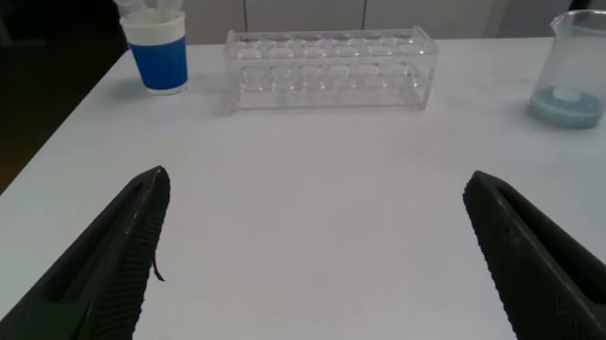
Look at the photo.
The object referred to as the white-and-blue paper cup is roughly 101 millimeters long.
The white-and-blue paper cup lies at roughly 460 millimeters from the camera.
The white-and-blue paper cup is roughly 64 millimeters across.
